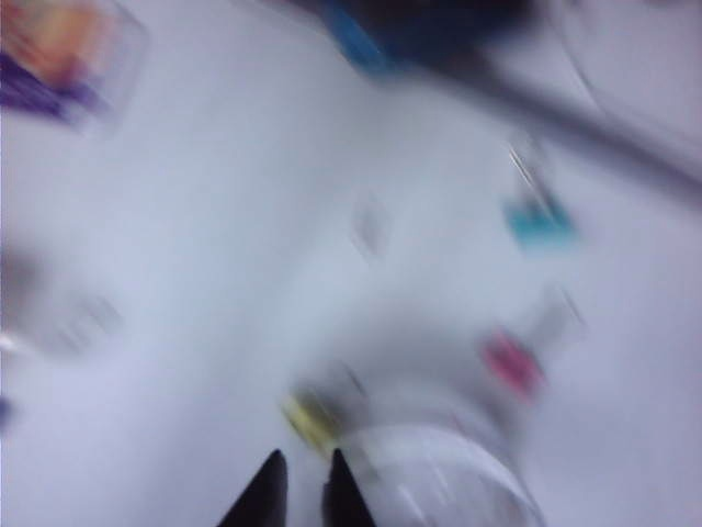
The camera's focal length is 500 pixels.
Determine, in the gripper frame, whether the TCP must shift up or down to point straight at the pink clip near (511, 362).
down
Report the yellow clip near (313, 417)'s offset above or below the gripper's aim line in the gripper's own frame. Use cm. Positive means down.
10.1
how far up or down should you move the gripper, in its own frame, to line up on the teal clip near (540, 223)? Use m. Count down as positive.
0.027
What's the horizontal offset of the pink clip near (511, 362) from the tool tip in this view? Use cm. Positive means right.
7.7
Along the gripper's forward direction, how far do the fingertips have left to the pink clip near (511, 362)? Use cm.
10.8
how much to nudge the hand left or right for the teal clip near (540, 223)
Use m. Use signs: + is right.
0.093
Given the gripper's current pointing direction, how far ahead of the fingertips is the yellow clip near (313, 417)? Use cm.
9.7
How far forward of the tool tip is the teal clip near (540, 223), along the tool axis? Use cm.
15.2
